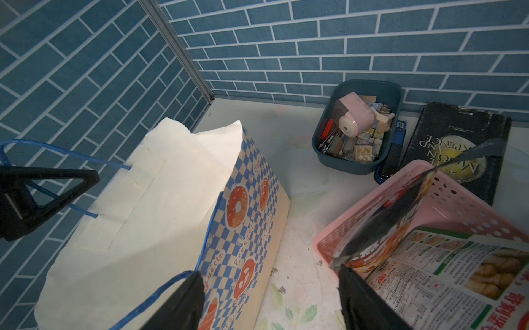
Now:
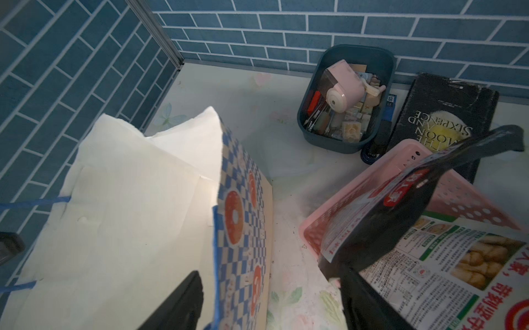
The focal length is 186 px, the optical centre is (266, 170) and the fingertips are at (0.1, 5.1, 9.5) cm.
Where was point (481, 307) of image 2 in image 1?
[494, 316]
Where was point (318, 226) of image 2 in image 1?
[333, 243]
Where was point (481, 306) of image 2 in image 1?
[494, 315]
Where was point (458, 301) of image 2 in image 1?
[472, 311]
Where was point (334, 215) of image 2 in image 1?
[348, 230]
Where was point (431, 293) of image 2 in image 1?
[444, 305]
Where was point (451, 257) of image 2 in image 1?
[465, 270]
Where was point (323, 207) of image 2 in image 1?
[337, 221]
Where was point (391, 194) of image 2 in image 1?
[391, 197]
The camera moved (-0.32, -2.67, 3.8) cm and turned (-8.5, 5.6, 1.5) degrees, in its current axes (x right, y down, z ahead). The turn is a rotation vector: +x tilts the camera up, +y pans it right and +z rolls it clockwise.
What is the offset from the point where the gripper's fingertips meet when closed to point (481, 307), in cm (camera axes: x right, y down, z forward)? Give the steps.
Same point in image 1: (494, 316)
Lens distortion: small
With the camera's turn undone = (494, 316) rotated by (8.5, -5.6, -1.5) degrees = (439, 260)
Disparity in y = 260 - 307 = -47 px
Pixels from centre = 260 - 170 = 90 px
Depth = (focal length * move down - pixels from centre * move ahead) / disparity = (186 * (-2.67) - 90 * 3.8) / (-47) = (-496.62 - 342) / (-47) = -838.62 / (-47) = 17.8 cm
Right of the camera: about 20.7 cm
Down from the camera: about 12.2 cm
Offset = (right, down, depth) - fingertips = (20.7, 12.2, 17.8) - (0.1, 5.1, 9.5) = (20.6, 7.1, 8.3) cm
Between the fingers? no
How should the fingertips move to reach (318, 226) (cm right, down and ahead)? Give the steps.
Same point in image 1: (333, 243)
Lens distortion: small, but non-square pixels can throw off triangulation
Depth by eye: about 34.3 cm
Right of the camera: about 9.6 cm
Down from the camera: about 9.6 cm
Offset = (right, down, depth) - fingertips = (9.6, 9.6, 34.3) - (0.1, 5.1, 9.5) = (9.5, 4.5, 24.8) cm
Between the fingers? no
